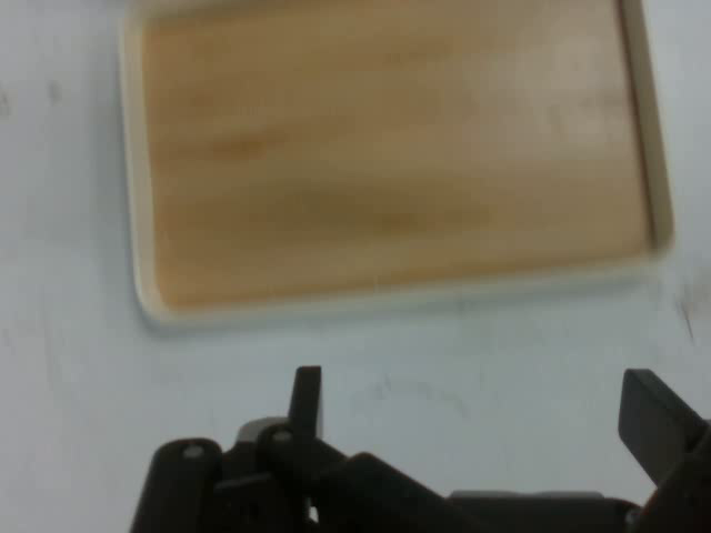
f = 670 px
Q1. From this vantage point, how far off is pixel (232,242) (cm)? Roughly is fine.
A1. approx. 39 centimetres

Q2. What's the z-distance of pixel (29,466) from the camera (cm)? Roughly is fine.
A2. approx. 39 centimetres

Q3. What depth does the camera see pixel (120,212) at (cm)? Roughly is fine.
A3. approx. 40 centimetres

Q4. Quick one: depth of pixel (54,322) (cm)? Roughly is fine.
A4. approx. 40 centimetres

